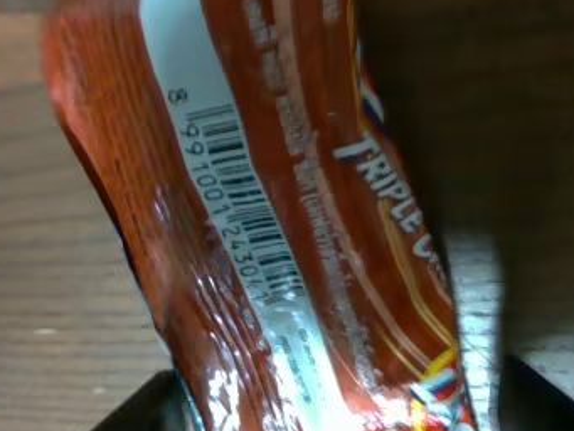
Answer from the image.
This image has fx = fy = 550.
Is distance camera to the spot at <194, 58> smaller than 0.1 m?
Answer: yes
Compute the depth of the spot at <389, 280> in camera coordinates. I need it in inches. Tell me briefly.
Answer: The spot at <389, 280> lies at roughly 2.9 in from the camera.
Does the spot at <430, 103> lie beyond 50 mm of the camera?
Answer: yes
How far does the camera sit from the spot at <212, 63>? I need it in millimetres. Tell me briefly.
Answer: From where the picture was taken, the spot at <212, 63> is about 67 mm away.
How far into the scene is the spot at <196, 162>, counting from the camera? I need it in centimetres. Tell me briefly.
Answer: Measured from the camera, the spot at <196, 162> is 7.2 cm away.
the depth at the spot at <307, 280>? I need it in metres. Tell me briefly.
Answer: The z-distance from the camera to the spot at <307, 280> is 0.075 m.
